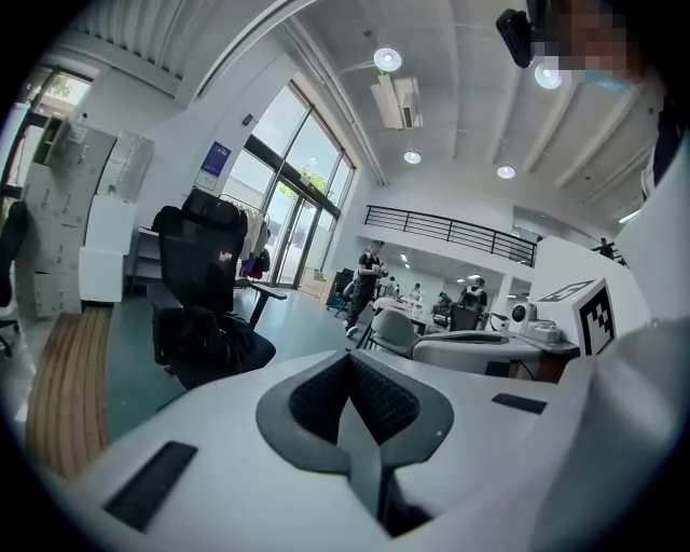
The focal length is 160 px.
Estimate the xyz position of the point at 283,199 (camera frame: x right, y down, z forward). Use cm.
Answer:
(-136.0, -154.8, 319.0)

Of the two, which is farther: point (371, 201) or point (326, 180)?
point (371, 201)

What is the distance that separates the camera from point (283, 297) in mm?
847

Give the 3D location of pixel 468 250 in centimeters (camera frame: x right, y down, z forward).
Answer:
(380.2, -67.5, 438.4)

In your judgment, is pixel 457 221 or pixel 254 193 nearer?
pixel 254 193

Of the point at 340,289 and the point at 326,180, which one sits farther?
the point at 326,180

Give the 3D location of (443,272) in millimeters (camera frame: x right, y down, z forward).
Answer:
(3990, 0, 6136)

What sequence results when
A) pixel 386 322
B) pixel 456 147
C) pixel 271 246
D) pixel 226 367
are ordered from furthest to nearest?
pixel 456 147 → pixel 271 246 → pixel 386 322 → pixel 226 367

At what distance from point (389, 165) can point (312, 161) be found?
365.6 centimetres

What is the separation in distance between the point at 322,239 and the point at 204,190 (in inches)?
130.79

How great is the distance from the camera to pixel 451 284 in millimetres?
6172

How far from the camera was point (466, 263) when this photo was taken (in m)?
4.428

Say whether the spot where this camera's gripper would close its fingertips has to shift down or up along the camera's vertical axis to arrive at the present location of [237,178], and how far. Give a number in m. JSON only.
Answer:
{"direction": "up", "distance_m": 1.650}

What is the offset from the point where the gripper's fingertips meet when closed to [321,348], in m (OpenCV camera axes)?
(-0.315, 0.895, 1.783)

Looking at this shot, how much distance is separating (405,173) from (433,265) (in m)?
3.690

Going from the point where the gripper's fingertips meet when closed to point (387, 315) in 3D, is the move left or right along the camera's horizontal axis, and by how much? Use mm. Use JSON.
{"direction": "right", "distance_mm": 361}

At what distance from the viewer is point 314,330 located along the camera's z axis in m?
2.317

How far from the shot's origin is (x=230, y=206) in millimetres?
828

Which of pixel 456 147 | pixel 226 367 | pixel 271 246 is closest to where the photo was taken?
pixel 226 367

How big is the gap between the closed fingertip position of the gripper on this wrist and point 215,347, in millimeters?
733

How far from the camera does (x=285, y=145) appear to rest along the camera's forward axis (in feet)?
9.010

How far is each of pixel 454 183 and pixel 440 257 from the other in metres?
2.672

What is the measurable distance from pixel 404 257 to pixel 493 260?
10.253 feet

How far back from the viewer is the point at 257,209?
254.4cm

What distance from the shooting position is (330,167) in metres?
4.118

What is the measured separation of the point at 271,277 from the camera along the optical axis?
3.482 m

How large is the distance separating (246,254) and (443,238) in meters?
5.341
